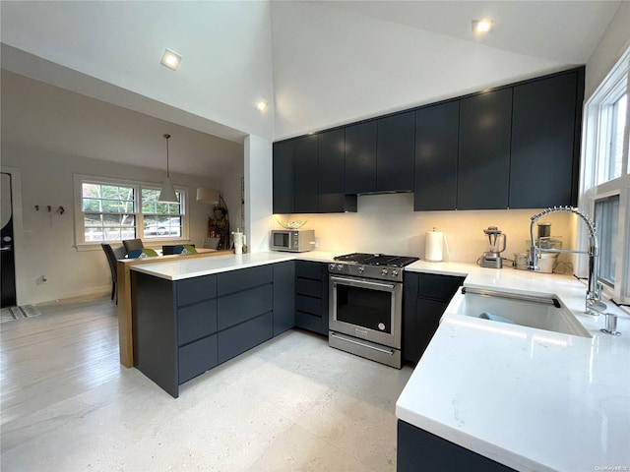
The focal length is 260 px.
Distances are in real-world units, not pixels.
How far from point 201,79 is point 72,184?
364cm

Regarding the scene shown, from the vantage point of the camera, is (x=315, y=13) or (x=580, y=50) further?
(x=315, y=13)

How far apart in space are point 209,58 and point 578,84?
290cm

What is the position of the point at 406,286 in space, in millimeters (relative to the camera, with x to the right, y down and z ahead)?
(806, 449, 2346)

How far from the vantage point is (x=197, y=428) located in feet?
5.60

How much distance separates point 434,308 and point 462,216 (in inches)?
40.8

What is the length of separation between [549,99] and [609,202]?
0.88 meters

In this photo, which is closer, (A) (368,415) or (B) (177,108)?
(A) (368,415)

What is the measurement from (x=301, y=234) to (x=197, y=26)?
2159 millimetres

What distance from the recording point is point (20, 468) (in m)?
1.42

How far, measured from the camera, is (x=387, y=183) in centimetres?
270

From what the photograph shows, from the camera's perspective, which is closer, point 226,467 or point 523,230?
point 226,467

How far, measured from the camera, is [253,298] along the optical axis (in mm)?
2553

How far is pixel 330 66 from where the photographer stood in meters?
2.60

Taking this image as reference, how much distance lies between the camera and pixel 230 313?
7.72 feet

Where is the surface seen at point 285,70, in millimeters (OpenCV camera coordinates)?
(-308, -1757, 2807)

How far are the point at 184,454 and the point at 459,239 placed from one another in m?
2.78

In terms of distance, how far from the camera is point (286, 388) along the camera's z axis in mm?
2109

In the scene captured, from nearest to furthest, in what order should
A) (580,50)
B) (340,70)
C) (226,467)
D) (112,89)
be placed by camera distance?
1. (226,467)
2. (580,50)
3. (112,89)
4. (340,70)

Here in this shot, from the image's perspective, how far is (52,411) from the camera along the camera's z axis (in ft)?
6.04

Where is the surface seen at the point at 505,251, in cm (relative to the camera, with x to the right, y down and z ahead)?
(178, 14, 248)

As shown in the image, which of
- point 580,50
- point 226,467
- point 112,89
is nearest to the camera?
point 226,467

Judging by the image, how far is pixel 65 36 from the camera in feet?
5.68
